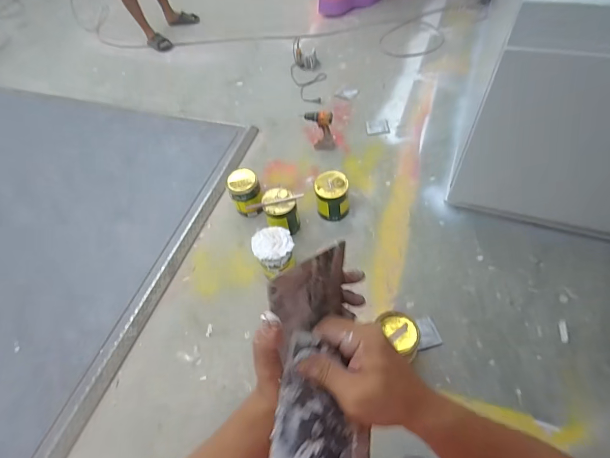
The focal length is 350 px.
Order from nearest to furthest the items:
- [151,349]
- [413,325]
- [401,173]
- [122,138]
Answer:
[413,325] < [151,349] < [401,173] < [122,138]

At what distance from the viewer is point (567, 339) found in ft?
4.48

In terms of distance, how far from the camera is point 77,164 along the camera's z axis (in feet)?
7.23

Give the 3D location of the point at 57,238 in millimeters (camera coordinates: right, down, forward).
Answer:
(-1285, 48, 1777)

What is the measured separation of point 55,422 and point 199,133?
1.71 m

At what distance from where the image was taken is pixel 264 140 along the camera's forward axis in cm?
216.9

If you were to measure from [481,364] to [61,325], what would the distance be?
1786 mm

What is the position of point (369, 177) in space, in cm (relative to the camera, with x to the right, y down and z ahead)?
(36.8, -29.5, 197.4)

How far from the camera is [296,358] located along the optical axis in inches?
11.16

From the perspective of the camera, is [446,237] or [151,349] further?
[446,237]

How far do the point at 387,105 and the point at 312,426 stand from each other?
234.7cm

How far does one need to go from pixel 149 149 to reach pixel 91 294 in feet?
3.42

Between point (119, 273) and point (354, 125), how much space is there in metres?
1.61

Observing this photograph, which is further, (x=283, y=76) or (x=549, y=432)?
(x=283, y=76)

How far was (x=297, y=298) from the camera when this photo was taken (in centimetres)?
28.5

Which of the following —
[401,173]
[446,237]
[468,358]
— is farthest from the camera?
[401,173]

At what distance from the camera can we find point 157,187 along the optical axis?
6.694 feet

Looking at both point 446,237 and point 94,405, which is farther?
point 446,237

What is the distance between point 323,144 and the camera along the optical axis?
2.07 metres

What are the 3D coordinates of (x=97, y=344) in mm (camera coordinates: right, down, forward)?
(-903, 503, 1486)

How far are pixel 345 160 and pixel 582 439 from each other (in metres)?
1.63

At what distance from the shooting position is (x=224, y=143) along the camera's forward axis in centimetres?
218.4

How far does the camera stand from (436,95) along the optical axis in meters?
2.43
